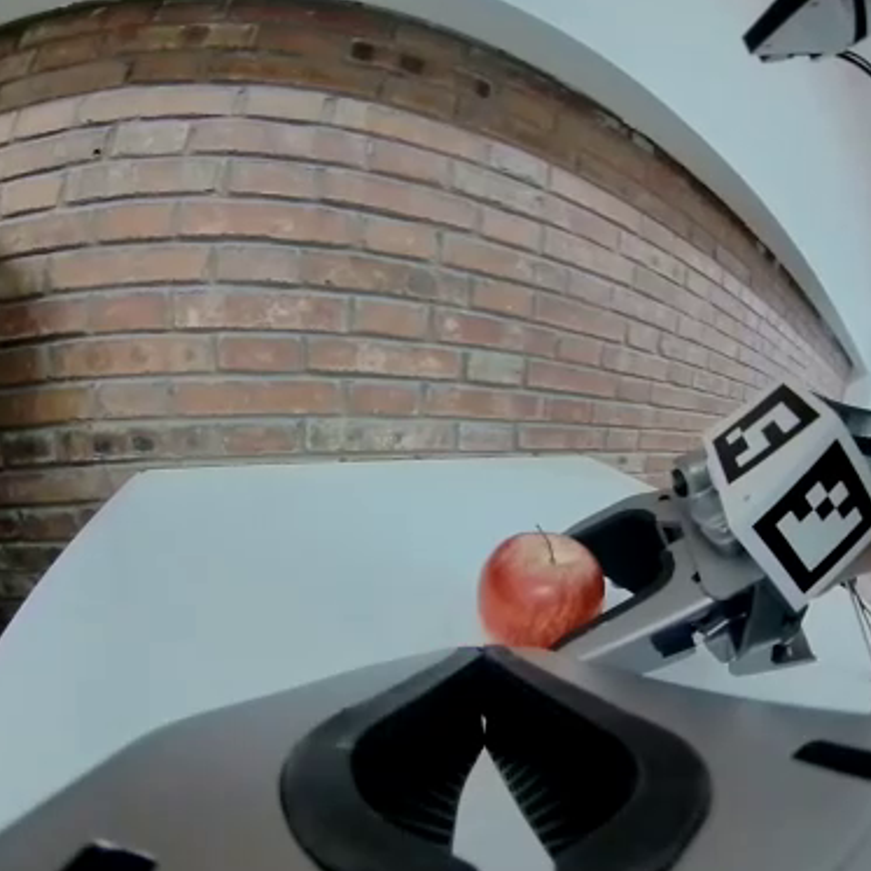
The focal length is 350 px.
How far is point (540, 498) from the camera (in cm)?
50.8
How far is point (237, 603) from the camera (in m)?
0.220
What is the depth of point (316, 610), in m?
0.236
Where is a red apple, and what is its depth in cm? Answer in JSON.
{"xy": [540, 582], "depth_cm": 19.3}
